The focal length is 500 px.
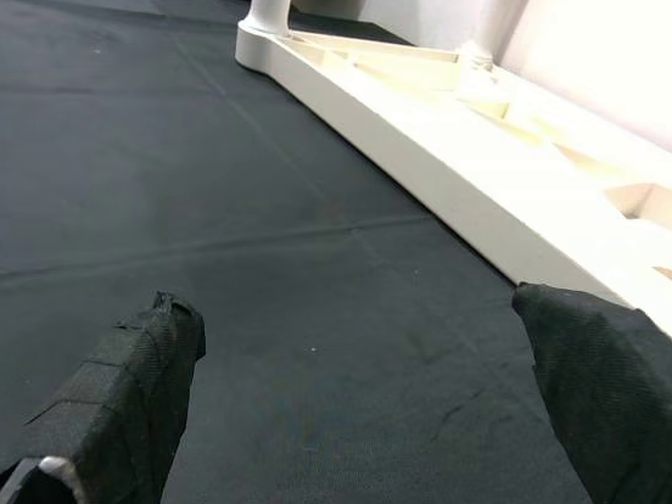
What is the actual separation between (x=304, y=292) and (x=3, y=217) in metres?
0.149

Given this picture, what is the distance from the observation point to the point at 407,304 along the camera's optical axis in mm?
265

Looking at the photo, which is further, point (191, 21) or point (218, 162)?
point (191, 21)

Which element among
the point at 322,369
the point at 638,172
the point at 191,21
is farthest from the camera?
the point at 191,21

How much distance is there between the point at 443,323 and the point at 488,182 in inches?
5.34

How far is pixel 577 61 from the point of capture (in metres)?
0.638

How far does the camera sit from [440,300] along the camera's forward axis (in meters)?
0.276

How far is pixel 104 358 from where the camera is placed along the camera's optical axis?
72 mm

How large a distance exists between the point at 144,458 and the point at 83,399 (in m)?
0.015

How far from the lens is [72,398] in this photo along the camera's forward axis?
0.210 ft

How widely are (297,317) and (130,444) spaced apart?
0.543 ft

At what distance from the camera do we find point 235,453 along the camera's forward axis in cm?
17.0

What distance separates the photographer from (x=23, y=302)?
0.196m

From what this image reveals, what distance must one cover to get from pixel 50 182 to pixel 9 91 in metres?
0.121

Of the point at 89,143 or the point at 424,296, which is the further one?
the point at 89,143

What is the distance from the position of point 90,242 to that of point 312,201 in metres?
0.141

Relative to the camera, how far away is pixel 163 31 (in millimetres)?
533

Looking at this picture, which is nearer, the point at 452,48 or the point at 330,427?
the point at 330,427

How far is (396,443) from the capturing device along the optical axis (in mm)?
191

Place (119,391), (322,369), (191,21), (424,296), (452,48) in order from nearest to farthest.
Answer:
(119,391), (322,369), (424,296), (191,21), (452,48)

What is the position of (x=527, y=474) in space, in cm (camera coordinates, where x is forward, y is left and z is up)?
(19.6, -7.6, -8.8)

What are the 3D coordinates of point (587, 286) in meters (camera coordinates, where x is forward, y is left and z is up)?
(0.273, -0.138, -0.019)

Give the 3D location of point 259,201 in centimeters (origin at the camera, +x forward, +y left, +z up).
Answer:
(30.9, 4.7, 3.2)
